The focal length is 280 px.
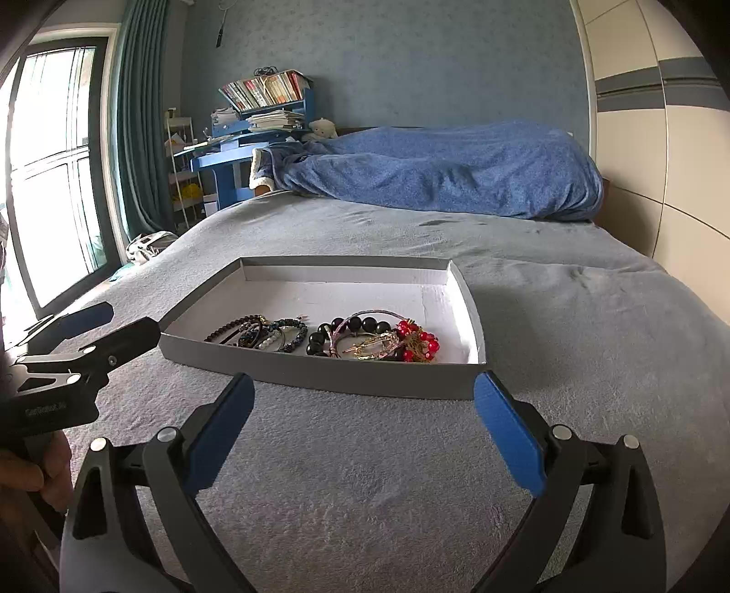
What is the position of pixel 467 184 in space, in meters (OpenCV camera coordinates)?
(0.372, -0.406, 0.881)

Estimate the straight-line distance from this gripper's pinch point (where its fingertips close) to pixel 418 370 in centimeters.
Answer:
6.3

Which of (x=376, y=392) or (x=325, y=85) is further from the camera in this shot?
(x=325, y=85)

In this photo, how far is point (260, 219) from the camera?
748mm

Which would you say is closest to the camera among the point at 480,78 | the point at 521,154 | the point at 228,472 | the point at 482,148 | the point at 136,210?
the point at 228,472

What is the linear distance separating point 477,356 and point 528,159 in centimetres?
94.3

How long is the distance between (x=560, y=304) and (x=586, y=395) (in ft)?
0.542

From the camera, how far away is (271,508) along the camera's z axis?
119 mm

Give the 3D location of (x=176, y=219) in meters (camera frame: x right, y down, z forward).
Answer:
(-1.430, -0.620, 1.764)

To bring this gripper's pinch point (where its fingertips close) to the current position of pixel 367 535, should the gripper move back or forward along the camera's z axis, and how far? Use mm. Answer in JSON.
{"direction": "back", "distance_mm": 23}

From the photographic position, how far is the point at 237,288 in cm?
36.3

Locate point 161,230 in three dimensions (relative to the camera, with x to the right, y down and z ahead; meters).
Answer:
(-1.421, -0.492, 1.580)

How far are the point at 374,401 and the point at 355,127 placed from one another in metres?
1.824

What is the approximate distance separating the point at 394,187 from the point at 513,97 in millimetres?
1273

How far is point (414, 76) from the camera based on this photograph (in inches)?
52.72

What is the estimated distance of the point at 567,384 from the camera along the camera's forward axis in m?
0.185

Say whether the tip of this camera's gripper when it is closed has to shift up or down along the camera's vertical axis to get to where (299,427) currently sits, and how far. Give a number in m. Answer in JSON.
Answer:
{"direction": "down", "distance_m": 0.050}

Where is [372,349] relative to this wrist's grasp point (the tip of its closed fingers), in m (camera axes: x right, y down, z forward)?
(0.008, 0.007, 0.114)

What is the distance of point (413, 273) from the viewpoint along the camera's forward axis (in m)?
0.347

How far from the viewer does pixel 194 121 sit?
1638 millimetres

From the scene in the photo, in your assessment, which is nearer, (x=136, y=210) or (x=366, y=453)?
(x=366, y=453)

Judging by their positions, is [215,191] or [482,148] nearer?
[482,148]

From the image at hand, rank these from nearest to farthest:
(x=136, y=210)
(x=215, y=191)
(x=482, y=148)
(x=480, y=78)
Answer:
(x=482, y=148)
(x=480, y=78)
(x=136, y=210)
(x=215, y=191)

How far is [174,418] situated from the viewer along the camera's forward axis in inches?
6.68

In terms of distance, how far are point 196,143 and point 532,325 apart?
185.3 centimetres

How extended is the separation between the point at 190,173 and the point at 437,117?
6.174 ft

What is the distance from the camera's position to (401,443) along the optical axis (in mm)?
161
